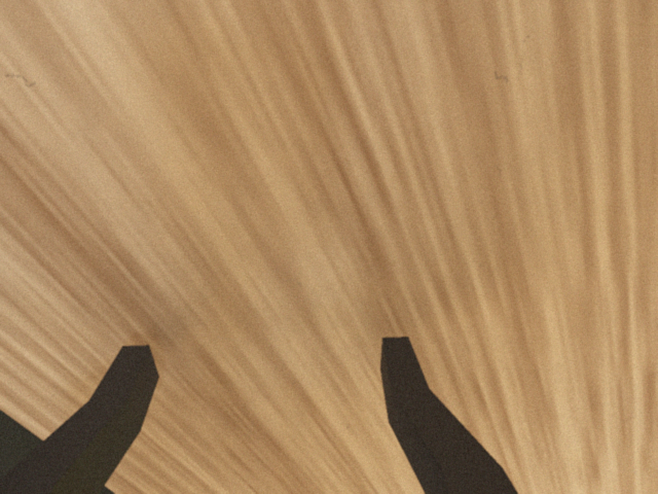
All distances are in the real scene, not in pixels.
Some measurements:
A straight line from the spot at 260,70 to the spot at 132,146 would be 0.03 m long.
Along the camera's viewing axis, the spot at 200,366 is 0.14 m out.
Seen from the camera, the spot at 243,110 lies at a depth of 0.10 m.
Of the spot at 290,159 and the spot at 526,285, the one nearer the lens is the spot at 290,159.
Of the spot at 260,70 and the spot at 482,256, the more remote from the camera is the spot at 482,256.
The estimated depth of the spot at 132,146 from the camera is 0.10 m.
The spot at 200,366 and the spot at 482,256 sit about 0.09 m from each other.
